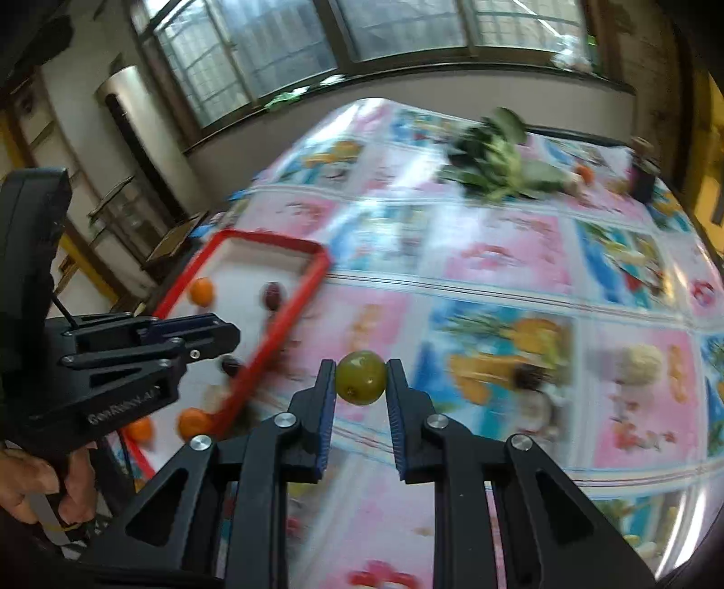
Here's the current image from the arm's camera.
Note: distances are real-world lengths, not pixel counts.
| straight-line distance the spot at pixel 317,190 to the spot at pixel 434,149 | 8.5in |
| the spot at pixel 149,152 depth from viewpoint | 48.4in |
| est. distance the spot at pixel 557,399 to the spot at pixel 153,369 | 9.4in |
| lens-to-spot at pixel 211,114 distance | 60.2in |
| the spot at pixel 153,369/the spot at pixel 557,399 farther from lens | The spot at pixel 557,399 |
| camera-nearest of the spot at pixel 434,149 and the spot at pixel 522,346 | The spot at pixel 522,346 |
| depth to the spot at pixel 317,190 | 15.7in |
